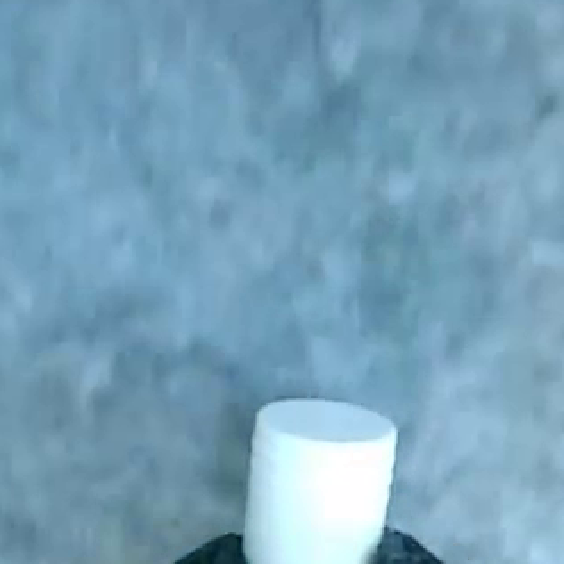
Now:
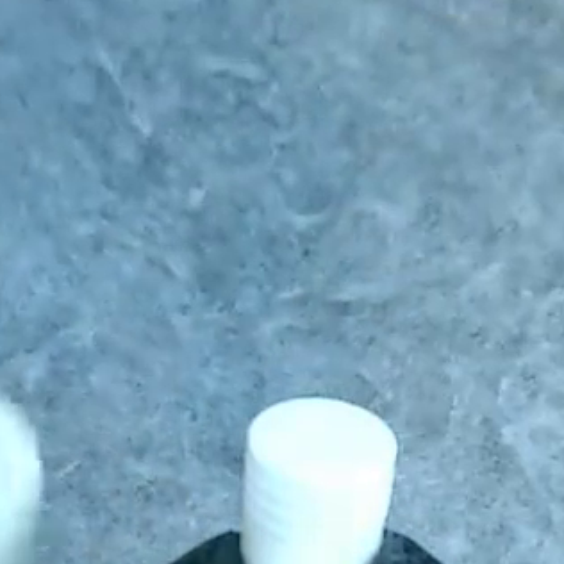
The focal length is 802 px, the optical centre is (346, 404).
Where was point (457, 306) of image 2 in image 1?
out of view
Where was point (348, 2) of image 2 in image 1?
out of view
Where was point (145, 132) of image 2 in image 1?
[340, 58]
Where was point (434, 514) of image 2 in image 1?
out of view
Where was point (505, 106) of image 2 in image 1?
out of view
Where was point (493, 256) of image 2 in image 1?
out of view
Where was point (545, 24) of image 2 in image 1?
out of view
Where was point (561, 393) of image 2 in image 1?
out of view
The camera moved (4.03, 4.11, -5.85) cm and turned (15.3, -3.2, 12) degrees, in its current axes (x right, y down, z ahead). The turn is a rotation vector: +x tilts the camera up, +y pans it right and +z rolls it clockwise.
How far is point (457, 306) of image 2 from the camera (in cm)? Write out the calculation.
In image 1: out of view, so can't triangulate
Estimated depth ≈ 17.5 cm
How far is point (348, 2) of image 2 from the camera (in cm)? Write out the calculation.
In image 1: out of view, so can't triangulate
Estimated depth ≈ 15.7 cm
